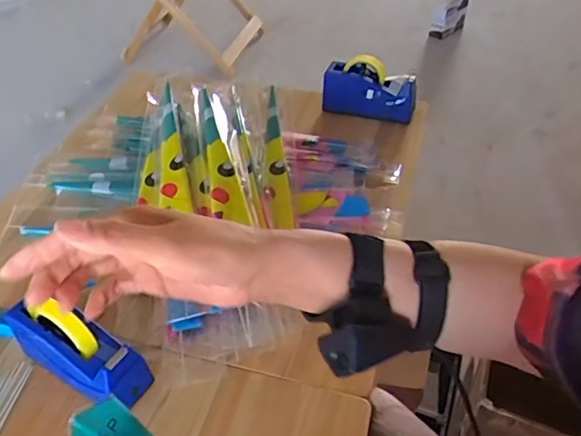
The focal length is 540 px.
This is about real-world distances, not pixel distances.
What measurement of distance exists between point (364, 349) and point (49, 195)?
0.880 m

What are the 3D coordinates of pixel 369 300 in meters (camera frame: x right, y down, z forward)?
(0.054, 0.056, 0.370)

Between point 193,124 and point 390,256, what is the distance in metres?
0.816

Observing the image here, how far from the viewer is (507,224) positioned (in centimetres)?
184.6

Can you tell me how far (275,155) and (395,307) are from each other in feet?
2.429

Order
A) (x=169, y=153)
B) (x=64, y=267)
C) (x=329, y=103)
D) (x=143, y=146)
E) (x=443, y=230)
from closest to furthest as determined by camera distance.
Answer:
(x=64, y=267) → (x=169, y=153) → (x=143, y=146) → (x=329, y=103) → (x=443, y=230)

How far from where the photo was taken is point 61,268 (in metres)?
0.363

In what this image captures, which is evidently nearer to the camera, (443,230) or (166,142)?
(166,142)

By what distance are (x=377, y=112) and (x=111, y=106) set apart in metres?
0.680

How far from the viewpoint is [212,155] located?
40.56 inches

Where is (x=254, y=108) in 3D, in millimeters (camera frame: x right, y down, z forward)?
(-81, -248, 1215)

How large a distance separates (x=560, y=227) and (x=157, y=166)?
141.2 centimetres

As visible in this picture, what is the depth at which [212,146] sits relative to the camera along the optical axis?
41.07 inches

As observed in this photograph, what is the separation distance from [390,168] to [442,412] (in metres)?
0.575

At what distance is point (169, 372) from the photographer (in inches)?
31.30

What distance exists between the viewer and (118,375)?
691 mm

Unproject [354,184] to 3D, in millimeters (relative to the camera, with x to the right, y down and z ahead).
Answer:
(124, -65, 1055)

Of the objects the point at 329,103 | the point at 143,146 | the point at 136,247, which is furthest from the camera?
the point at 329,103

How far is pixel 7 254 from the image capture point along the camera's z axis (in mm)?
974

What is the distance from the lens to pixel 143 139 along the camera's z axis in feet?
3.915

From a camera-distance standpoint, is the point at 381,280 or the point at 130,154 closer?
the point at 381,280

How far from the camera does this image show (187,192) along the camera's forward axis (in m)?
0.976

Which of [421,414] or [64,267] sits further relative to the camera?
[421,414]
